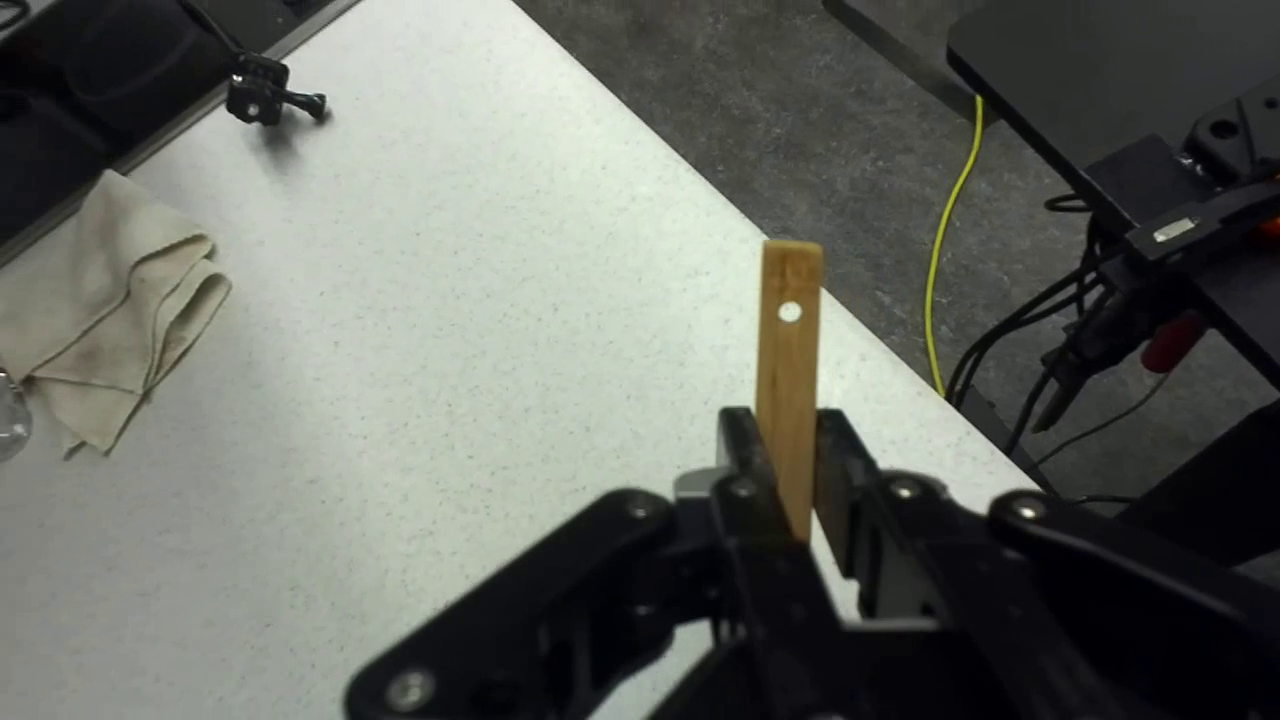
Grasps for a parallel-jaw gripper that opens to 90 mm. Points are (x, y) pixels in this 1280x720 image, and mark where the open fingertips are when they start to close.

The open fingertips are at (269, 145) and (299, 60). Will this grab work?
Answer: Yes

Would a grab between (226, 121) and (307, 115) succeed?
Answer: Yes

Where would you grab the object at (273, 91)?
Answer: [[258, 143], [300, 68]]

